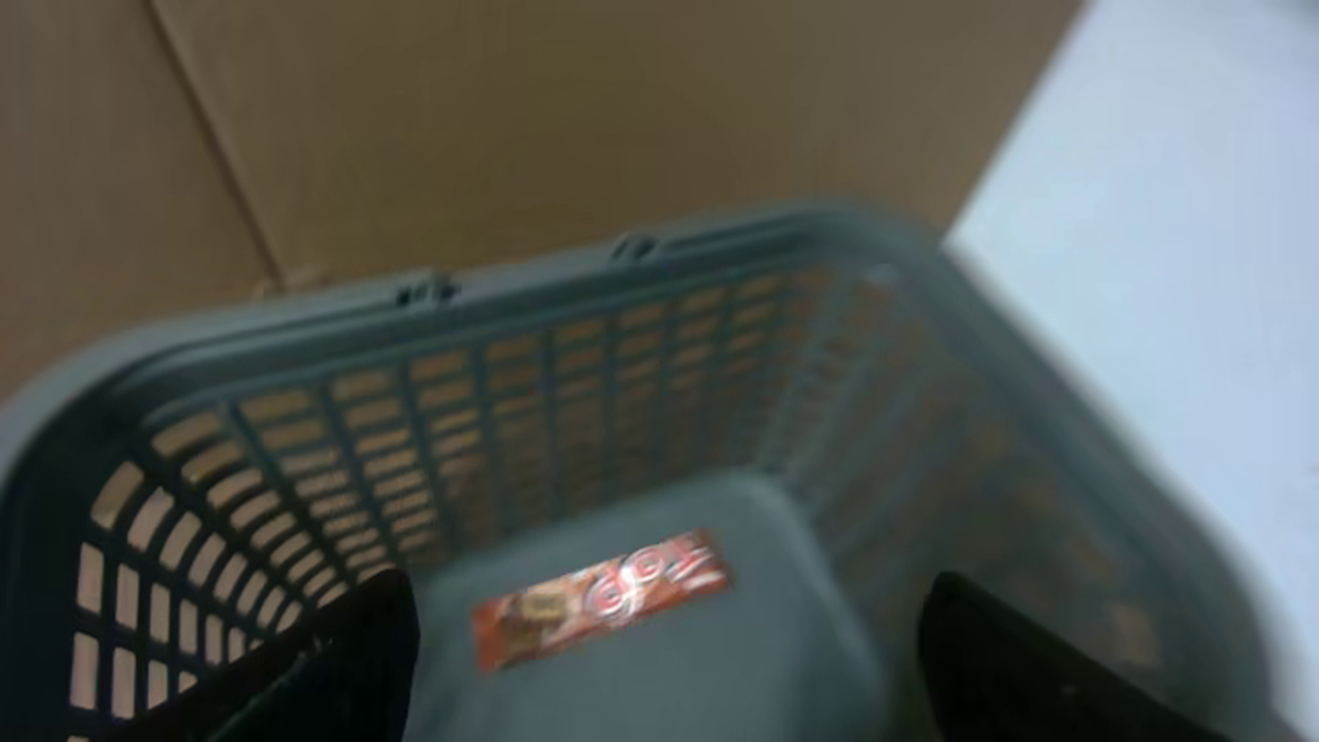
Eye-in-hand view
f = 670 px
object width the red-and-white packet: 4.5 cm
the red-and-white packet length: 17.0 cm
